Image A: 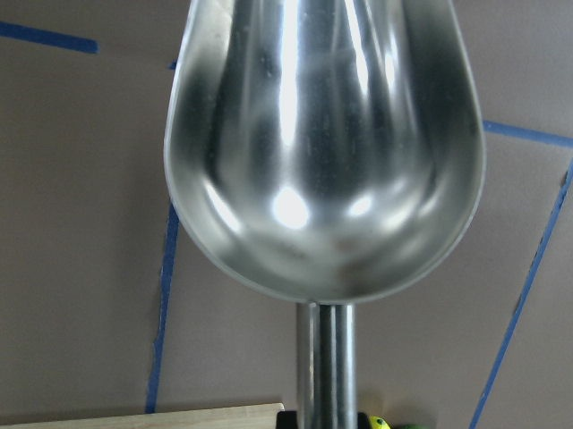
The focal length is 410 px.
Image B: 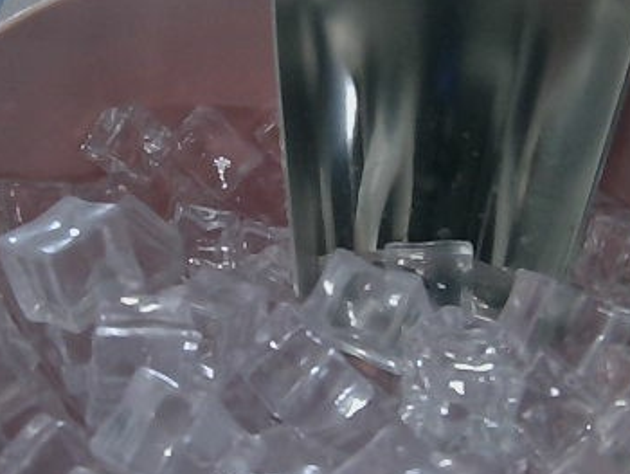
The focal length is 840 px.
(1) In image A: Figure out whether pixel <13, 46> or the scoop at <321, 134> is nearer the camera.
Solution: the scoop at <321, 134>
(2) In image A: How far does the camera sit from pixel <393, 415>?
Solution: 49.5 centimeters
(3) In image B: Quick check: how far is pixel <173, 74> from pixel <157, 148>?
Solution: 2.7 centimeters
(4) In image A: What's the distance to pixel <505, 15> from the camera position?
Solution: 37.2 centimeters
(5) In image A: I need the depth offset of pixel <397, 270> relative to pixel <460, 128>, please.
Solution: -2.5 centimeters
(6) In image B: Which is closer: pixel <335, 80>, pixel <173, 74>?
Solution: pixel <335, 80>
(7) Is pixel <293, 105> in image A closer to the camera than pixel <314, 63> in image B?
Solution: yep
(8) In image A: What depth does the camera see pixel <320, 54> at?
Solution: 15.2 centimeters
